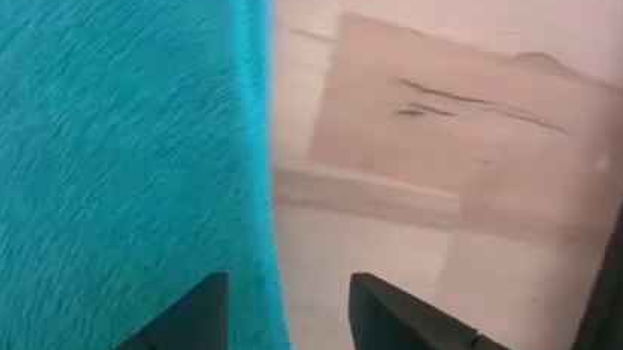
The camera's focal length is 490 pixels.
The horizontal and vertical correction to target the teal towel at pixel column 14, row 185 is 7.2 centimetres to the left and 1.4 centimetres up.
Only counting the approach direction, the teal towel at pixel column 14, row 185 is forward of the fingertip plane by 3.0 centimetres.
